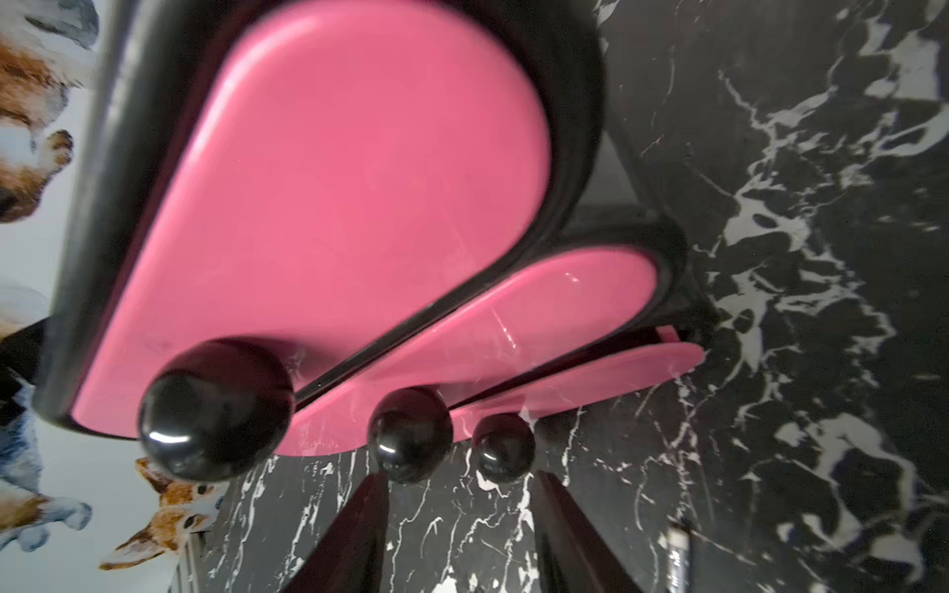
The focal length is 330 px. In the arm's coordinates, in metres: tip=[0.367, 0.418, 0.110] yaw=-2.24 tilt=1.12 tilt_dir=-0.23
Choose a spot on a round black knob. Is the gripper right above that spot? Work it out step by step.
Round black knob: pixel (215, 412)
Where the gripper would land: (593, 491)
Offset right in the image ≈ -0.013 m
Offset up in the image ≈ 0.013 m
Image right, in the arm's axes = (cos(yaw), sin(yaw)) = (cos(-2.24), sin(-2.24)) = (-0.620, -0.784)
Image up, in the arm's axes = (-sin(yaw), cos(yaw)) = (0.784, -0.620)
Move = offset right × image right + offset up × image up = -0.013 × (-0.620, -0.784) + 0.013 × (0.784, -0.620) = (0.018, 0.002) m
Target = tip + move = (0.367, 0.418) + (0.018, 0.002) = (0.385, 0.420) m
Length of the move = √(0.018² + 0.002²) = 0.018 m
Lined up (within 0.02 m)? 0.018 < 0.02, so yes
